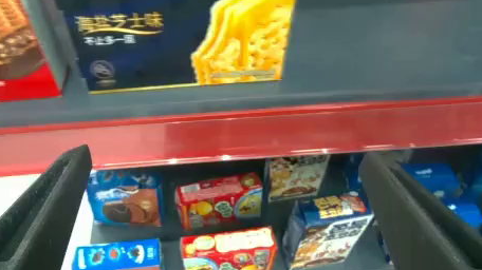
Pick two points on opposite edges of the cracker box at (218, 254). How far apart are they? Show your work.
Actual size ~ 15.6 cm
Edge pixels: (183, 259), (276, 248)
Size in pixels = sqrt((276 - 183)**2 + (259 - 248)**2) = 94 px
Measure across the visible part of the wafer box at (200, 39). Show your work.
Actual size ~ 15.2 cm
Edge pixels: (73, 39), (288, 39)
Size in pixels = 288 - 73 = 215 px
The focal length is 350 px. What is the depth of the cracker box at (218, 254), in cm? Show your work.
Depth = focal length * actual size / size in pixels = 350 * 15.6 / 94 = 58.1 cm
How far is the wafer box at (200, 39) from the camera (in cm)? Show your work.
Depth = focal length * actual size / size in pixels = 350 * 15.2 / 215 = 24.7 cm
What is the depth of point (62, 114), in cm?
27.6
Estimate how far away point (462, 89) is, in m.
0.280
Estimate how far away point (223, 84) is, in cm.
28.5
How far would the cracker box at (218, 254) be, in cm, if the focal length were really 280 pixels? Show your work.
Depth = focal length * actual size / size in pixels = 280 * 15.6 / 94 = 46.5 cm
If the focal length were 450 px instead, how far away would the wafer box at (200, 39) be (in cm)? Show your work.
Depth = focal length * actual size / size in pixels = 450 * 15.2 / 215 = 31.8 cm
